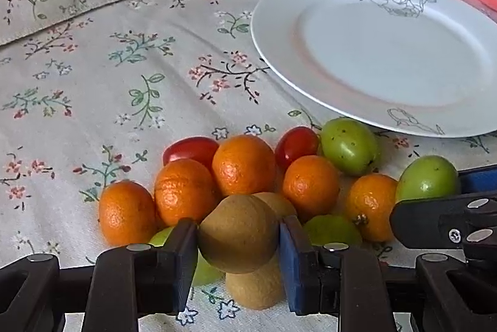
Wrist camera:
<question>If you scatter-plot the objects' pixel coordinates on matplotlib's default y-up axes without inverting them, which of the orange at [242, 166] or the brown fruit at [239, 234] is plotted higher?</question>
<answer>The brown fruit.</answer>
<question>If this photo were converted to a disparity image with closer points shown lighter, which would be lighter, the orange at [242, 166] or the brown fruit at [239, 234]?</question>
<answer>The brown fruit.</answer>
